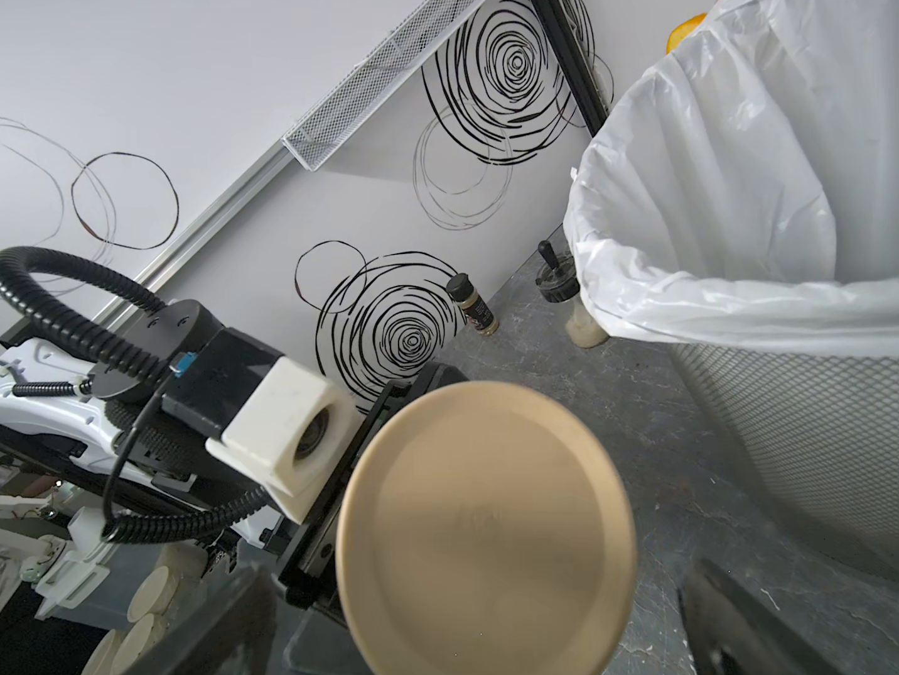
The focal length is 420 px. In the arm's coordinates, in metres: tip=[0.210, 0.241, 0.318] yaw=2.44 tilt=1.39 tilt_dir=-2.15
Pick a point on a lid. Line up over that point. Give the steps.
Lid: at (488, 548)
Where the gripper would land: (501, 597)
Offset right in the image: about -0.001 m
Offset up in the image: about 0.009 m
Image right, in the arm's axes = (cos(yaw), sin(yaw)) = (cos(2.44), sin(2.44)) = (-0.764, 0.645)
Image up, in the arm's axes = (-sin(yaw), cos(yaw)) = (-0.645, -0.764)
Move = offset right * image right + offset up * image up = -0.001 * (-0.764, 0.645) + 0.009 * (-0.645, -0.764) = (-0.005, -0.008) m
Goal = tip + move = (0.210, 0.241) + (-0.005, -0.008) = (0.205, 0.233) m
Length of the move = sqrt((-0.005)^2 + (-0.008)^2) = 0.009 m
Already lined up (within 0.02 m)? 0.009 < 0.02, so yes
